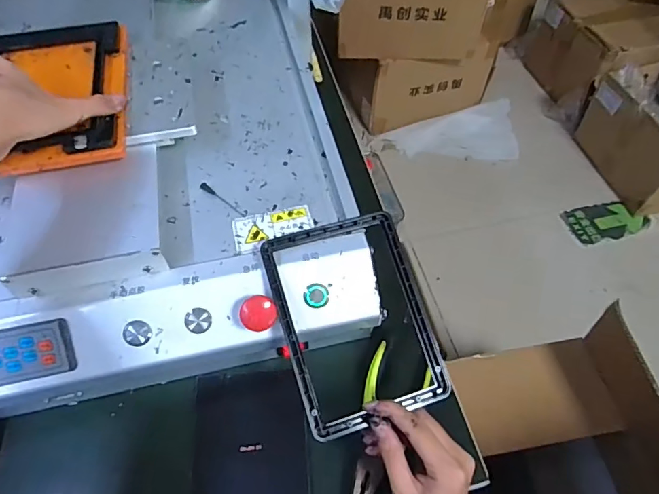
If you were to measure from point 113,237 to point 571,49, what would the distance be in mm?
1864

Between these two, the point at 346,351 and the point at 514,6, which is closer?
the point at 346,351

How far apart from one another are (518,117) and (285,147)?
1.59 meters

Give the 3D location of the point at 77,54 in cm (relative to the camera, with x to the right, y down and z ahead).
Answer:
(-26.3, -20.0, 49.4)

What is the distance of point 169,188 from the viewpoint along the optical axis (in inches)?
17.62

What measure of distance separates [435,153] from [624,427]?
1.21 m

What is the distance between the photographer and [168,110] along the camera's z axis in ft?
1.48

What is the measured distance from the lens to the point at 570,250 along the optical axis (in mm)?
1499

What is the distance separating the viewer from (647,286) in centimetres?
132.2

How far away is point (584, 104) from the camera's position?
1669 mm

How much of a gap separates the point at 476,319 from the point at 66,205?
119.5 cm

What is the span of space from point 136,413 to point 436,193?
4.696 feet

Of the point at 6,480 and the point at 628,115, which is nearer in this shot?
the point at 6,480

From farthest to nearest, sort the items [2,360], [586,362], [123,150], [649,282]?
[649,282]
[586,362]
[123,150]
[2,360]

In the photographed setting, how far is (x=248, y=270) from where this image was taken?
398 mm

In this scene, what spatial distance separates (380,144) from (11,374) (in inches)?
59.90

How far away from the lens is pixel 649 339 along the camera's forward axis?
1.29 metres

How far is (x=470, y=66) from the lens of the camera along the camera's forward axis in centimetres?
163.0

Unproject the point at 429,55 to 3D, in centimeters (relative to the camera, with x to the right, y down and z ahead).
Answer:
(32.2, -62.0, 153.7)

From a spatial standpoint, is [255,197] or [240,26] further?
[240,26]

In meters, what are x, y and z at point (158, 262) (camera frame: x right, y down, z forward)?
(-0.142, 0.013, 0.393)

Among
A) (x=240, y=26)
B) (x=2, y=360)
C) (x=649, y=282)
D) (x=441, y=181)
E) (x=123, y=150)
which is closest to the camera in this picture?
(x=2, y=360)

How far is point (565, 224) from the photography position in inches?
61.45
